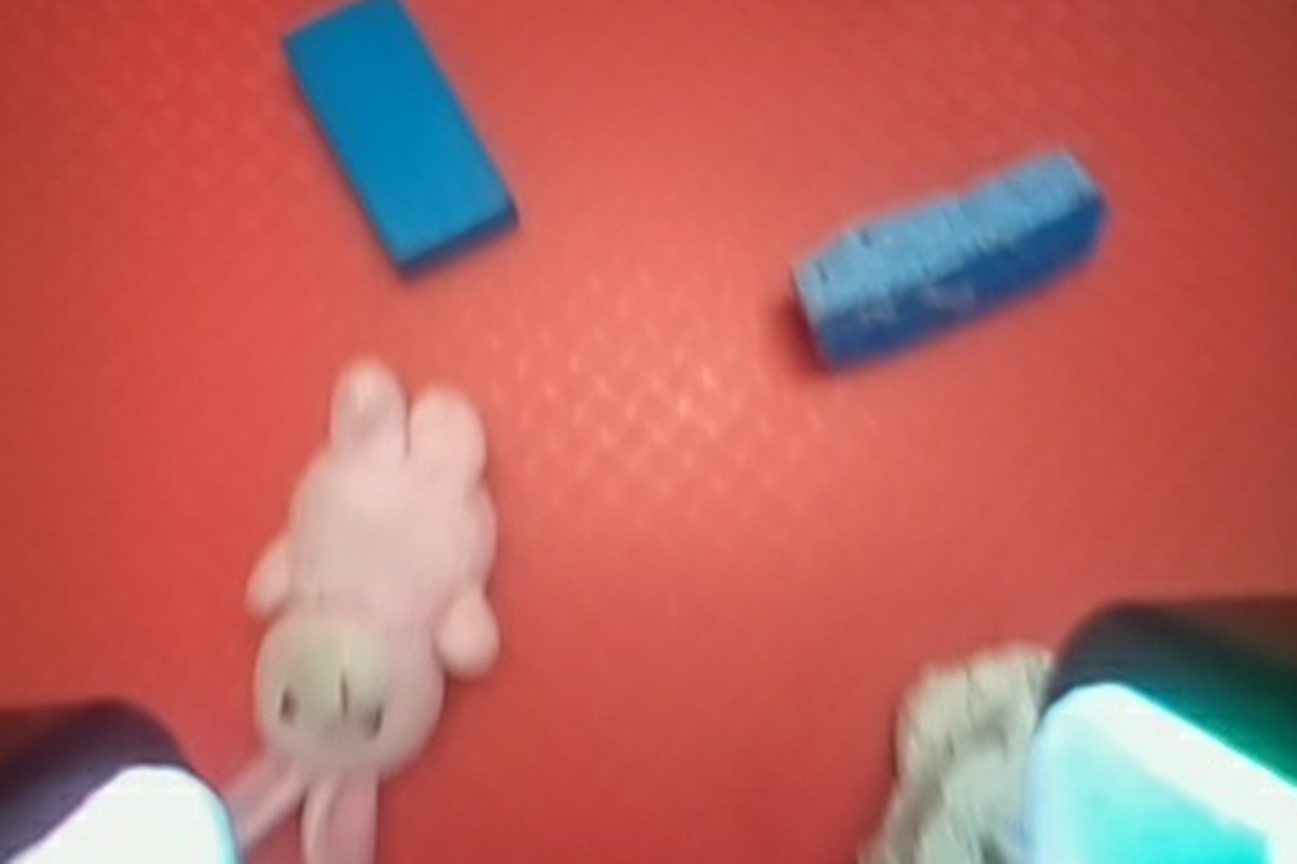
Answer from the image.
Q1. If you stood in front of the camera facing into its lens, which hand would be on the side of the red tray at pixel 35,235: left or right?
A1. right

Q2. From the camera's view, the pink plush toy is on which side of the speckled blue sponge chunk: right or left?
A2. left

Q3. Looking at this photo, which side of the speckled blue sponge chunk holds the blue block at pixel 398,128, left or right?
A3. left

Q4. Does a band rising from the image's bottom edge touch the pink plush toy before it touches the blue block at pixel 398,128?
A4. yes

